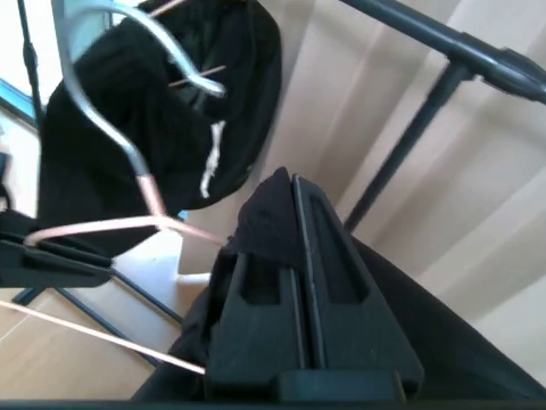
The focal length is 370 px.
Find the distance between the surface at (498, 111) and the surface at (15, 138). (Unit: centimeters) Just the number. 170.9
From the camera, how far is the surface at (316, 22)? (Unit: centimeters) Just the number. 57.9
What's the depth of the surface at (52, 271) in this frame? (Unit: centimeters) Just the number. 30.0
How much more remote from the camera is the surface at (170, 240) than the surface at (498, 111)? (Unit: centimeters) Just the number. 84.2
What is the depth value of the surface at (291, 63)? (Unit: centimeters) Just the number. 64.3
